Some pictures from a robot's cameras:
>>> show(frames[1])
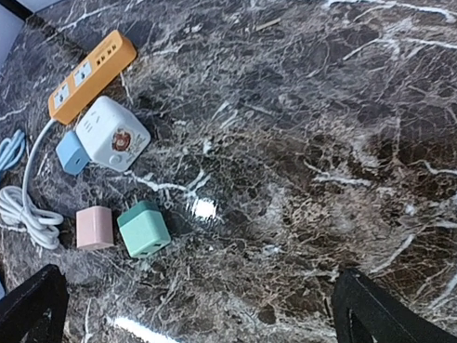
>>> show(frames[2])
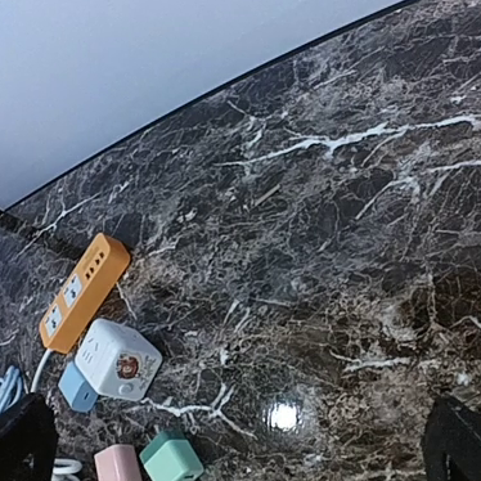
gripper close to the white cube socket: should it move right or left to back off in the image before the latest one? right
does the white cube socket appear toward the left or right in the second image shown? left
